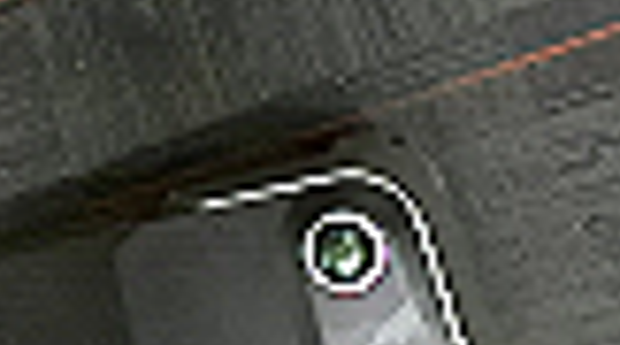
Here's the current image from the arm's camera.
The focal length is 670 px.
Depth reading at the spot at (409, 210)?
approximately 46.6 centimetres

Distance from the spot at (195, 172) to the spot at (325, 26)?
approximately 22.2 centimetres

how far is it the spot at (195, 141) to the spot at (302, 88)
approximately 13.9 centimetres

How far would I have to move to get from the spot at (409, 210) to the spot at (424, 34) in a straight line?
approximately 31.7 centimetres

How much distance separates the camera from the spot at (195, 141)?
approximately 76.7 centimetres

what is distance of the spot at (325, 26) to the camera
approximately 74.2 centimetres

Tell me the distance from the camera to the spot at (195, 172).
approximately 76.7 centimetres

